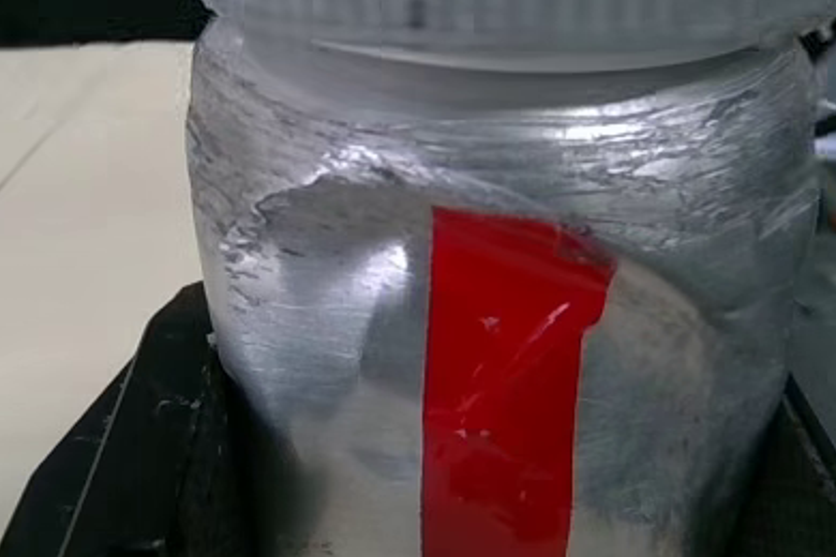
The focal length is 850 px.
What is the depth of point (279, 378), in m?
0.065
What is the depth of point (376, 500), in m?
0.065
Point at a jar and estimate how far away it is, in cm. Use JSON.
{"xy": [500, 414], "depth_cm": 5.9}
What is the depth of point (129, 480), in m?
0.064
